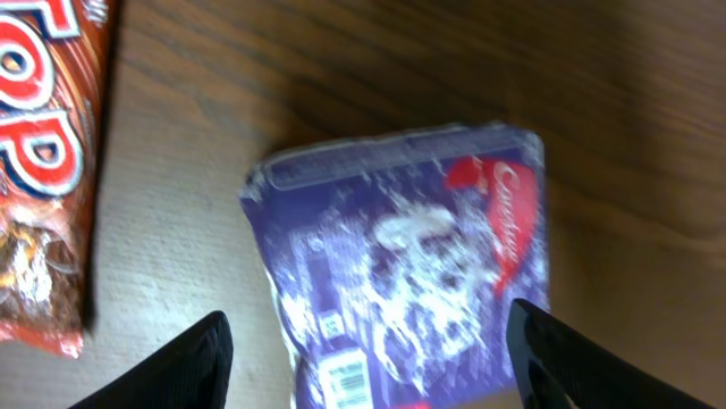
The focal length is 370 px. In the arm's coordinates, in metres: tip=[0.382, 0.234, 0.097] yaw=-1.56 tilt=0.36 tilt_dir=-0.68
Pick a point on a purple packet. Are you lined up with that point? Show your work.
Purple packet: pixel (397, 219)
Going straight down, the gripper lands at: (333, 282)
Gap right in the image ≈ 0.024 m
Gap up in the image ≈ 0.022 m
Image right, in the arm's axes = (cos(yaw), sin(yaw)) = (cos(-1.56), sin(-1.56)) = (0.011, -1.000)
Image up, in the arm's axes = (-sin(yaw), cos(yaw)) = (1.000, 0.011)
Move = gap right × image right + gap up × image up = 0.024 × (0.011, -1.000) + 0.022 × (1.000, 0.011) = (0.022, -0.024) m
New position = tip + move = (0.382, 0.234) + (0.022, -0.024) = (0.404, 0.210) m
Distance to move = √(0.022² + (-0.024)²) = 0.033 m
Lined up (within 0.02 m)? 0.033 ≥ 0.02, so no
